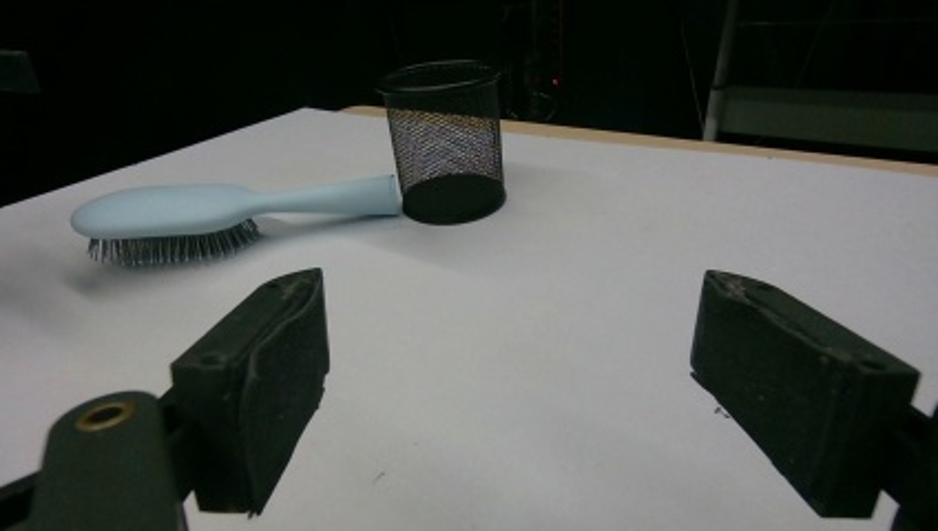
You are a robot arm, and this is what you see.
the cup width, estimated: 8cm
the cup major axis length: 12cm
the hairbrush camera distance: 32cm
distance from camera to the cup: 32cm
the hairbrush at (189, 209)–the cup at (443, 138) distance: 18cm
